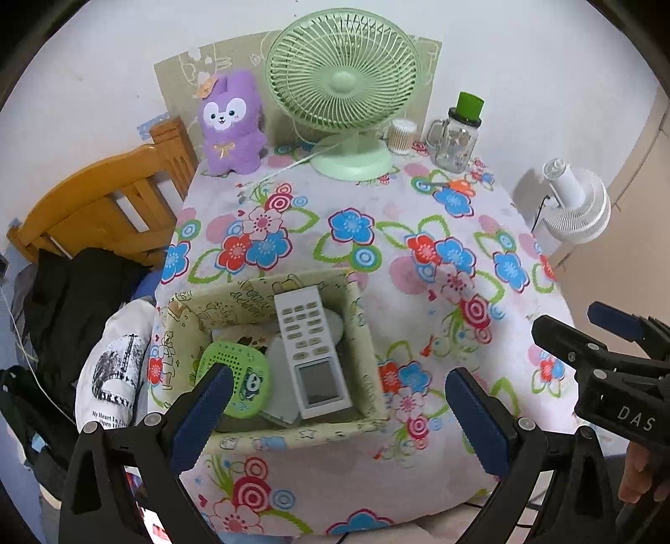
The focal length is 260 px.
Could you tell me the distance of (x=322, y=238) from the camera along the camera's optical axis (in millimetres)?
390

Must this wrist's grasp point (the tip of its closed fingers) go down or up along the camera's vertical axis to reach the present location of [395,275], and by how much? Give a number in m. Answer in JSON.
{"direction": "up", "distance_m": 0.059}

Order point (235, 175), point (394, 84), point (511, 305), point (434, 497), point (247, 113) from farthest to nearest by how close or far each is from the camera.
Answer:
point (235, 175), point (247, 113), point (511, 305), point (394, 84), point (434, 497)

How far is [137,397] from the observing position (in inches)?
15.50

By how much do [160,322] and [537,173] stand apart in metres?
1.153

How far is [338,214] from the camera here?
41.4cm

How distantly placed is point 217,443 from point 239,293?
14.5 cm

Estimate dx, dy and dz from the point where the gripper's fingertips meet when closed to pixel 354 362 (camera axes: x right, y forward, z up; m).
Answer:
(0.017, 0.112, -0.033)

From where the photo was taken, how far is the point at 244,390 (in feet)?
0.717

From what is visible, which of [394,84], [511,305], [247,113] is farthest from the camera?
[247,113]

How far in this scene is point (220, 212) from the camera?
417mm

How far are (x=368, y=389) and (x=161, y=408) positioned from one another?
0.279 metres

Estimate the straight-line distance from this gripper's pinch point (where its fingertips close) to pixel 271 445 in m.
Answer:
0.109

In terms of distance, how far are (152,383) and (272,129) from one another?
0.553 meters

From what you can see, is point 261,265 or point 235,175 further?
point 235,175

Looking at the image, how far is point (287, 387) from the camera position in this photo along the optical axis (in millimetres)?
227

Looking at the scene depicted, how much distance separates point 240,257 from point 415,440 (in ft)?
1.148

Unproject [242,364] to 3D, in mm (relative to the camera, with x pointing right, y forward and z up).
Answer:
(-92, 231, -70)

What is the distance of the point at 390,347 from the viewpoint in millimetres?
312

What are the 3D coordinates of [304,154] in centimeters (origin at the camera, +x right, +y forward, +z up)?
(-7.2, 50.2, 30.1)

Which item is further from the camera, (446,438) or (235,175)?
(235,175)

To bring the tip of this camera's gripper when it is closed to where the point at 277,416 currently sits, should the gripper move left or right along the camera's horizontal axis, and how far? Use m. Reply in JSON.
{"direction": "left", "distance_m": 0.057}

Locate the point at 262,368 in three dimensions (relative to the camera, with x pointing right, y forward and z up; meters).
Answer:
(-0.070, 0.226, -0.071)

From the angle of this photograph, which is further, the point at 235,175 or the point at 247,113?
the point at 235,175

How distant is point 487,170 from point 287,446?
68.8 cm

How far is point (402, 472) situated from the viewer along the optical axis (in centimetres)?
23.9

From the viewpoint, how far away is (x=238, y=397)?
0.711 ft
